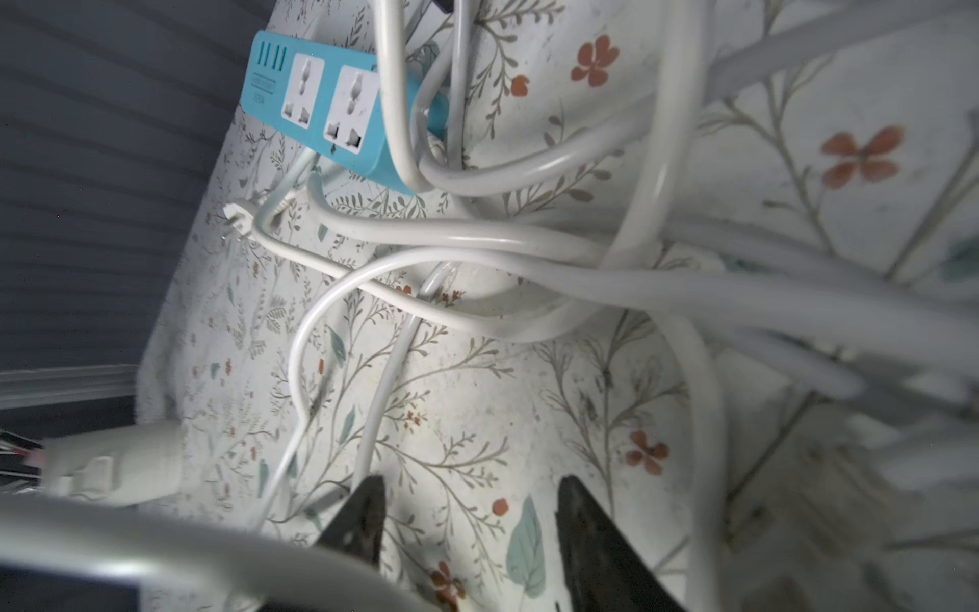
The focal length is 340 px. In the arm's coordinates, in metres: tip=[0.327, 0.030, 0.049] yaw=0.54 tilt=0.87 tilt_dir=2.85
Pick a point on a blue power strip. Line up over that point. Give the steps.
Blue power strip: pixel (318, 100)
Going straight down, the gripper lands at: (543, 461)
Offset right in the image ~ -0.105 m
Offset up in the image ~ 0.157 m
Image right, in the arm's axes = (cos(yaw), sin(yaw)) = (cos(0.54), sin(0.54)) = (0.858, 0.514)
Image up, in the arm's axes = (-sin(yaw), cos(yaw)) = (-0.514, 0.858)
Move = offset right * image right + offset up * image up = -0.105 * (0.858, 0.514) + 0.157 * (-0.514, 0.858) = (-0.171, 0.081) m
New position = tip + move = (0.327, 0.030) + (-0.171, 0.081) = (0.156, 0.111) m
Length of the move = sqrt((-0.171)**2 + 0.081**2) = 0.189 m
Lined up to begin with (within 0.02 m)? 0.189 >= 0.02, so no
